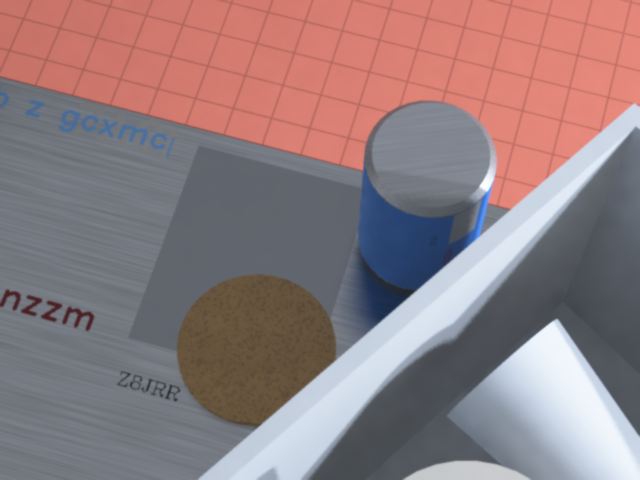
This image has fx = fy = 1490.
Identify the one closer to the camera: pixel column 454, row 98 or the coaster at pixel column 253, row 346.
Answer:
coaster at pixel column 253, row 346
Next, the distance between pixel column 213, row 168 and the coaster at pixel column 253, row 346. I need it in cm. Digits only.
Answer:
12.5
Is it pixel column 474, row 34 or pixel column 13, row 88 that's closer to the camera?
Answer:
pixel column 13, row 88
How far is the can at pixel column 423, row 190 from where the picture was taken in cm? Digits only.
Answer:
81.7
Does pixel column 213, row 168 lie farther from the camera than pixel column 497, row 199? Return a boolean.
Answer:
false
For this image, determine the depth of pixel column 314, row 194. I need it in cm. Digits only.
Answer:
93.8
